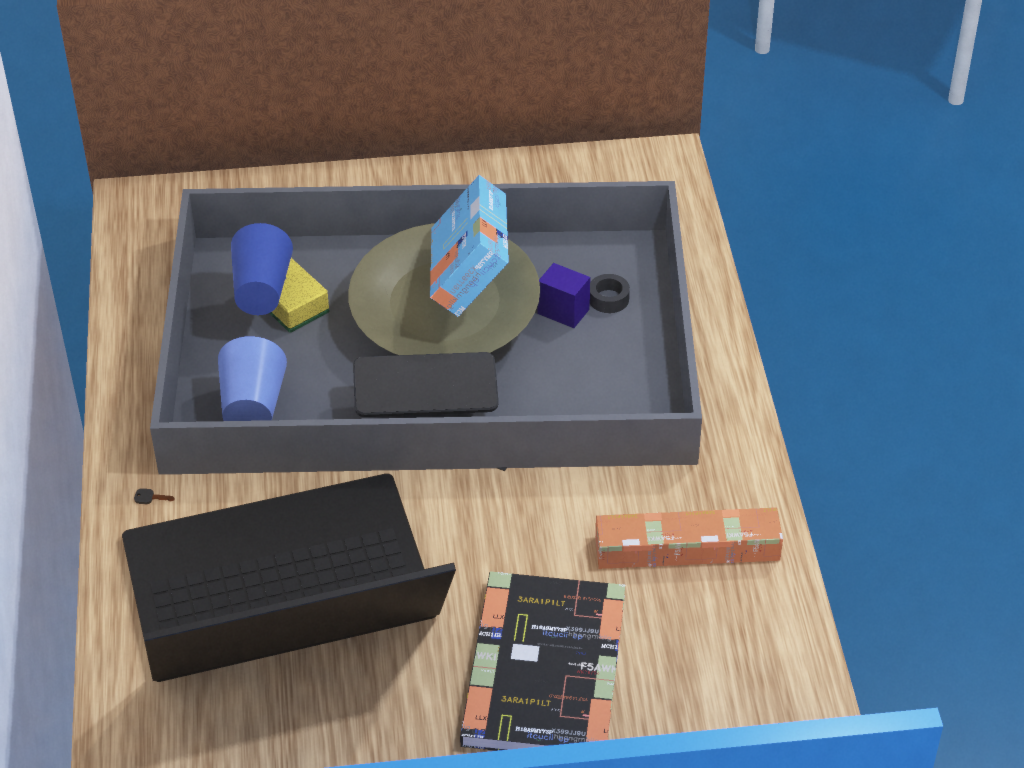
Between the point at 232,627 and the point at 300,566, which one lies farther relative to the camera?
the point at 300,566

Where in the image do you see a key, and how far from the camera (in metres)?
[149, 496], 2.315 metres

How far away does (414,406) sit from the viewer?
92.50 inches

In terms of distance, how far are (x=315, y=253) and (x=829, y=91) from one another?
1.62 metres

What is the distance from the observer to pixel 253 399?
2.33 metres

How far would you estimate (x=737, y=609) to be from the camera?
2.21 meters

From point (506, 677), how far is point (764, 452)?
434 millimetres

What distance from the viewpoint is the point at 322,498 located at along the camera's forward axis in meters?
2.30

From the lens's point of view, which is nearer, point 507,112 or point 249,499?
point 249,499

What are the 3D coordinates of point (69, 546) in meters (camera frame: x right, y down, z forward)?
(-0.586, 0.215, 2.794)

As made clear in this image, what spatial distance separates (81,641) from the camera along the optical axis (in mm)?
2180

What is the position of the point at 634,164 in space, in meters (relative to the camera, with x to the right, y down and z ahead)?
(0.158, -0.282, 2.714)

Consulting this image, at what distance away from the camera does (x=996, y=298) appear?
3.53 m

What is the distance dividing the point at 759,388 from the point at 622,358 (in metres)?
0.16

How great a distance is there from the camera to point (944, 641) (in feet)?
9.94

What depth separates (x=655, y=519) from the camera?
224.4 cm

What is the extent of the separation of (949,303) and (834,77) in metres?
0.63
